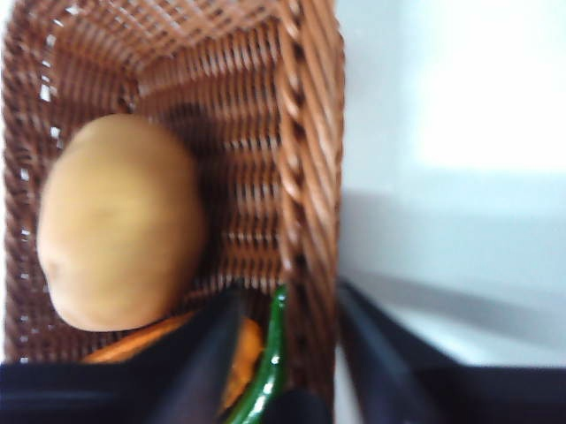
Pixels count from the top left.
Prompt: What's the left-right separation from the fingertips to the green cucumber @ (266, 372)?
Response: left by 0.7 cm

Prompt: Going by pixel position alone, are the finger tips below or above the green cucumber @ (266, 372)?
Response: above

